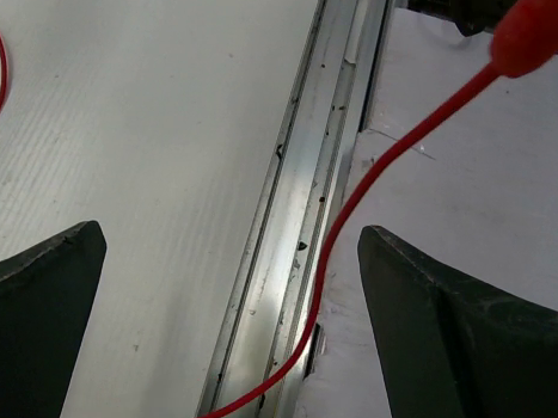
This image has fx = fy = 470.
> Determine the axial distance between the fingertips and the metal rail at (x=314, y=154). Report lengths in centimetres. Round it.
10
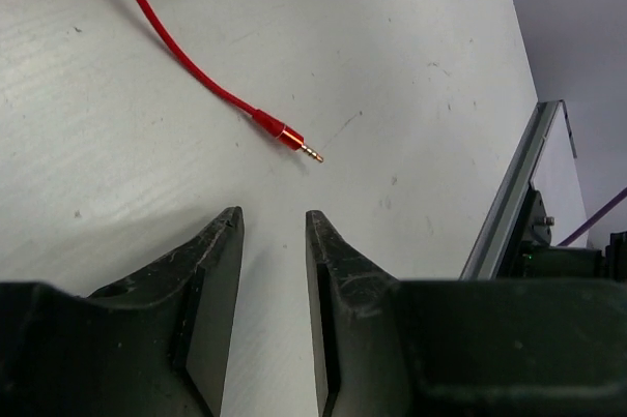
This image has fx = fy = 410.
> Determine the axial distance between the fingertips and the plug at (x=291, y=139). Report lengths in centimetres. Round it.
4
